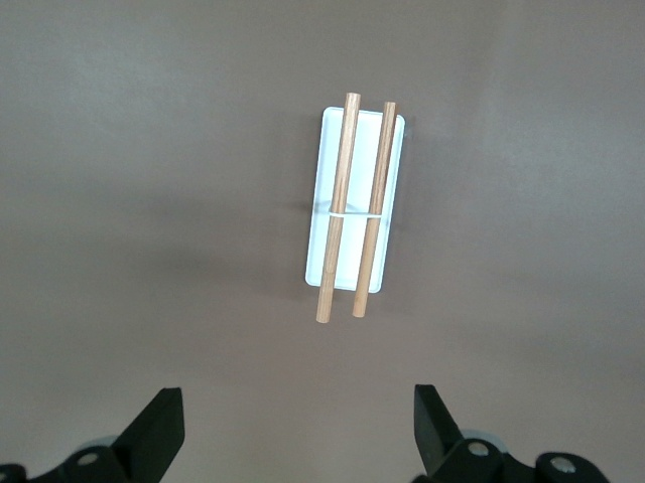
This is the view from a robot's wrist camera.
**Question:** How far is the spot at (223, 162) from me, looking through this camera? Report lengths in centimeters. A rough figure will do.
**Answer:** 52 cm

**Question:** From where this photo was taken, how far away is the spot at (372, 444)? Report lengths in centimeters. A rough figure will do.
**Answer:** 60 cm

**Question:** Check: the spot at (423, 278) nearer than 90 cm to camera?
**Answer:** Yes

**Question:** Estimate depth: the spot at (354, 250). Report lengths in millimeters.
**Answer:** 514 mm

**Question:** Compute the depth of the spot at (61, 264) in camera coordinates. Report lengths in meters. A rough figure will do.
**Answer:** 0.56 m

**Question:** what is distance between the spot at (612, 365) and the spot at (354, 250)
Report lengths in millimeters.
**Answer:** 412 mm

